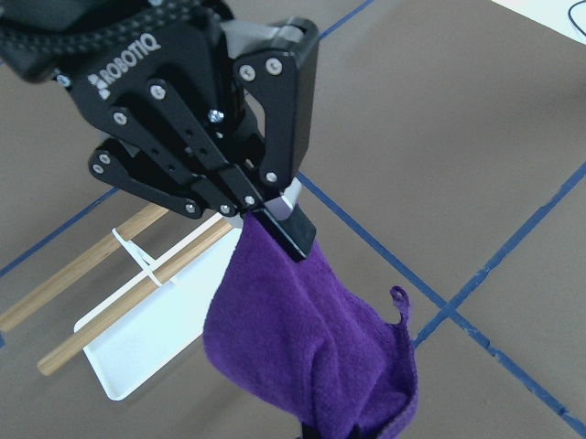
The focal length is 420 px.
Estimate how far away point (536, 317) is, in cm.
41.5
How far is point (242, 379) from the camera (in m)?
0.176
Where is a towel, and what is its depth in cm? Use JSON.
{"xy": [311, 367], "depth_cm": 16.7}
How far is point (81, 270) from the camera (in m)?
0.426
